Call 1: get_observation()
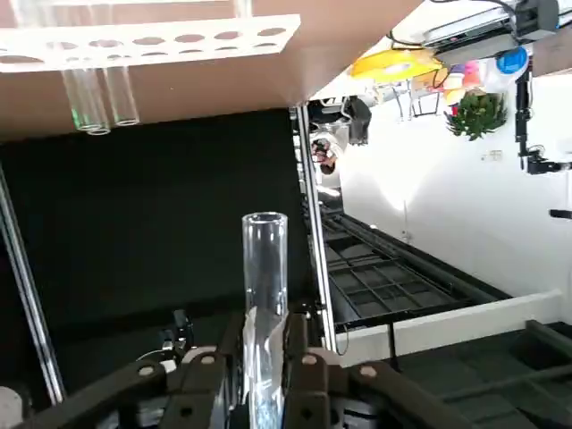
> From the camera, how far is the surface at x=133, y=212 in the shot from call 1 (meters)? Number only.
1.37
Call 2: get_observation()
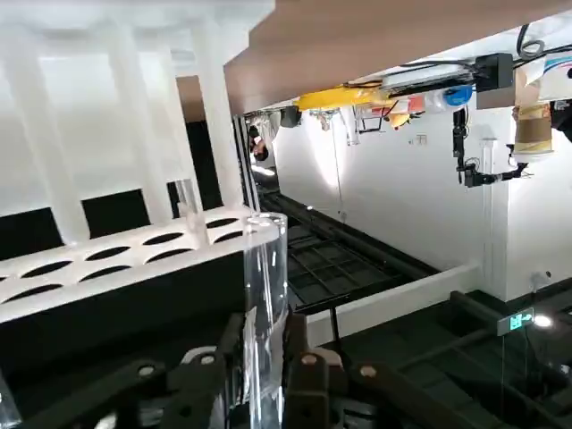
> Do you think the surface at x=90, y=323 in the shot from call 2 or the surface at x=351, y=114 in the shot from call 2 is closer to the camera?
surface at x=351, y=114 in the shot from call 2
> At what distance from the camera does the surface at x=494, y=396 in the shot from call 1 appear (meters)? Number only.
3.04
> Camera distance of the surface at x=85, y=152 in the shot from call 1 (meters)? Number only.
1.30
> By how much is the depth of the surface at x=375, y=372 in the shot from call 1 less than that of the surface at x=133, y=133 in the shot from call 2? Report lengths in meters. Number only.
0.03
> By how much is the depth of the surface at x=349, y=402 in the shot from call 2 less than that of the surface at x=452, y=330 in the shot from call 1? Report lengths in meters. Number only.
3.59
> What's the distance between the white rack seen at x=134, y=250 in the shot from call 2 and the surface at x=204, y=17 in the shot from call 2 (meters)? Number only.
0.11
